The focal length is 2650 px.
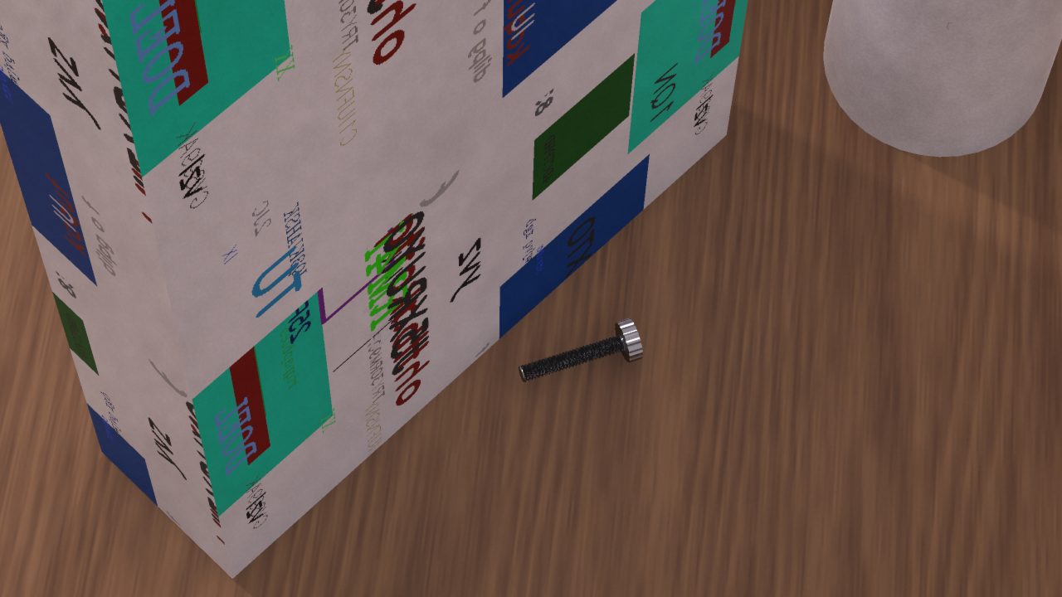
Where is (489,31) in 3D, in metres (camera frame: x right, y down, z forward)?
(-0.009, -0.061, 0.605)

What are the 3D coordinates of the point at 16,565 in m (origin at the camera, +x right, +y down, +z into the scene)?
(-0.139, 0.072, 0.717)

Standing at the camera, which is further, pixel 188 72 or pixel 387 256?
pixel 387 256

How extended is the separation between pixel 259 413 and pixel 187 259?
0.095 meters

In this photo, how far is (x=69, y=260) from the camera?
2.015ft

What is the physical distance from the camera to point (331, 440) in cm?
70.3

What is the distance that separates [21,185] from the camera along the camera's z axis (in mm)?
600

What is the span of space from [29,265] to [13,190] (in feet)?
0.085

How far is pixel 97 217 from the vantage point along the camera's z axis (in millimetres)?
570

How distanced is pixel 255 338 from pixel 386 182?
0.157 feet

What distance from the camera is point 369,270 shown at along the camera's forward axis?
0.645 metres

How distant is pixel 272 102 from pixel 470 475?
21.0cm

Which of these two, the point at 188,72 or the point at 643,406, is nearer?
the point at 188,72

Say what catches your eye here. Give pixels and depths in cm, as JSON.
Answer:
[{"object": "bolt", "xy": [589, 352], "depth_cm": 74.1}]

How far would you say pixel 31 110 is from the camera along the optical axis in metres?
0.552

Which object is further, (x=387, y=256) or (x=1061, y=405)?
(x=1061, y=405)

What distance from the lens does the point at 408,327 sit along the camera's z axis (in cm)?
69.0

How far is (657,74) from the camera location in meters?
0.705
